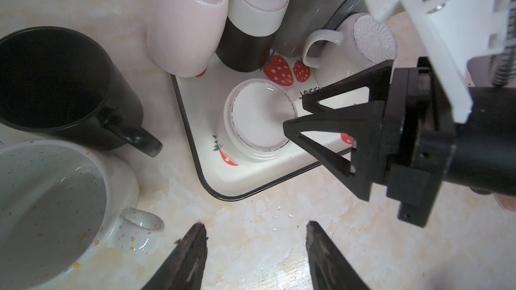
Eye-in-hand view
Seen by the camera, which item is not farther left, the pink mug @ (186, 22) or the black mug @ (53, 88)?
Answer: The pink mug
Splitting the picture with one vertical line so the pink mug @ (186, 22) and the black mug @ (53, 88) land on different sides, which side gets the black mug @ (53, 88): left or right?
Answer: Left
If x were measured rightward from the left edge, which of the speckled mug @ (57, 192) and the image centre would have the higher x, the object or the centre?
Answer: The centre
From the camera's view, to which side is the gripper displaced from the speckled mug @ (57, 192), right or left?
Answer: Right
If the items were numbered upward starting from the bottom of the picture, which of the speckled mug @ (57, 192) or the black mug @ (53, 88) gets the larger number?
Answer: The black mug
